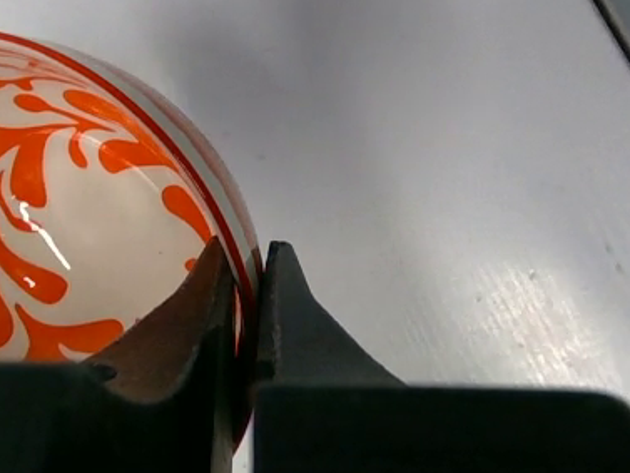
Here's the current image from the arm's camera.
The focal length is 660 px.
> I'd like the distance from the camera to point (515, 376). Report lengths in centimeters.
25.3 centimeters
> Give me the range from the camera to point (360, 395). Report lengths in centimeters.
3.3 centimeters
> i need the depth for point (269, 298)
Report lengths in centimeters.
10.7 centimeters
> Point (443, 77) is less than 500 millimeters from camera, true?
yes
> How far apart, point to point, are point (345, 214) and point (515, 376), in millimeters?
89 millimeters
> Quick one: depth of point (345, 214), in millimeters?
268 millimeters
